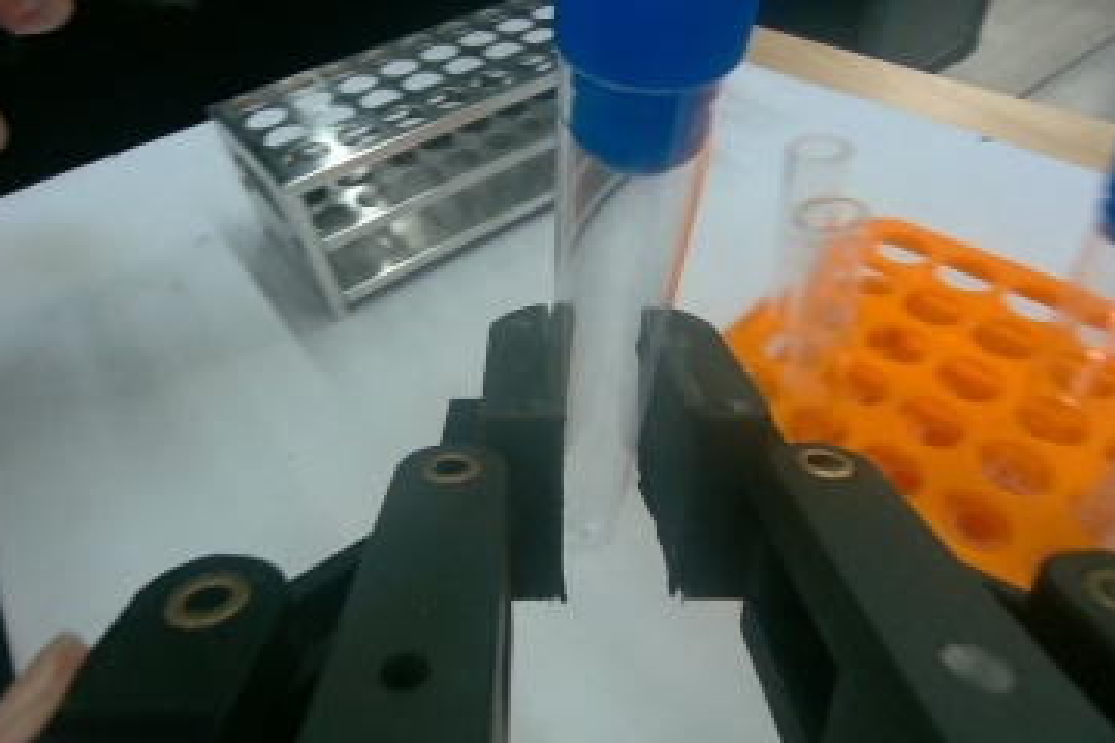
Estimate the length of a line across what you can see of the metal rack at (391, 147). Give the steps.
Physical size ≈ 11.2 cm
Edges: (377, 51), (451, 252)
Size in pixels = sqrt((451 - 377)^2 + (252 - 51)^2) = 214 px
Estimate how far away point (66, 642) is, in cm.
21.3
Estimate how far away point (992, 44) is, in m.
2.004
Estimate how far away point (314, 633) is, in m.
0.065
